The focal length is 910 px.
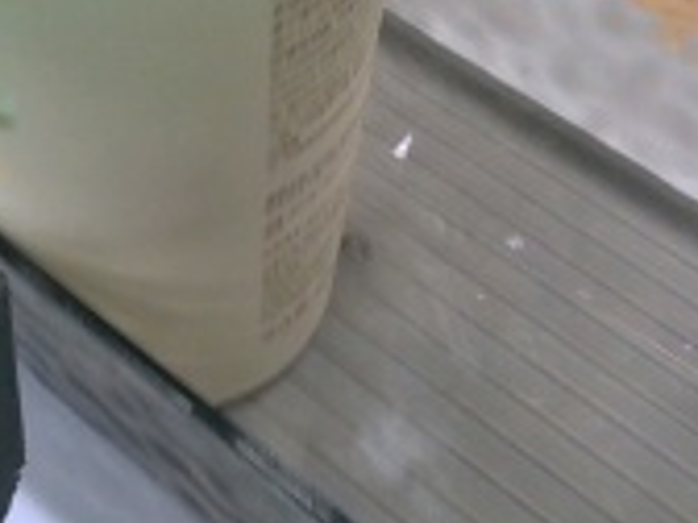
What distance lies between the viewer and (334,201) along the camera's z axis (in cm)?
16.2

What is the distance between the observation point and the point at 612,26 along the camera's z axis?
0.229 metres

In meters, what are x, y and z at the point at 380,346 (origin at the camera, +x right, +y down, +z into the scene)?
(0.007, 0.021, 0.218)

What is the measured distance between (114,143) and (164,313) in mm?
46

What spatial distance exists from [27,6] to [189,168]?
3.4cm

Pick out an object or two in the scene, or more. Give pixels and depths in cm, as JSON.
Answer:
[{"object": "tray", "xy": [579, 458], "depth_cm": 20.9}]

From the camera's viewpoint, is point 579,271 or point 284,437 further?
point 579,271

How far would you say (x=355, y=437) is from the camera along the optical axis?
8.13 inches

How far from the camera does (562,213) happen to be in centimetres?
24.3

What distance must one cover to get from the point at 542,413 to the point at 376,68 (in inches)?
4.32

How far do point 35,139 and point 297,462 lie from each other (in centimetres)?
11.1

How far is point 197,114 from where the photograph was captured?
0.114m

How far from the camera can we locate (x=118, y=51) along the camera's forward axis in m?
0.102

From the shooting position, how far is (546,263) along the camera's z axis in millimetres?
234

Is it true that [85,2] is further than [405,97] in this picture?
No

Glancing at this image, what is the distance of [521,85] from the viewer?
10.25 inches

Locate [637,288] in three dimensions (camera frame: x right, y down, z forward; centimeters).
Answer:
(7.3, 0.7, 23.3)

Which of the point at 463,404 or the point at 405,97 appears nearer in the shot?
the point at 463,404
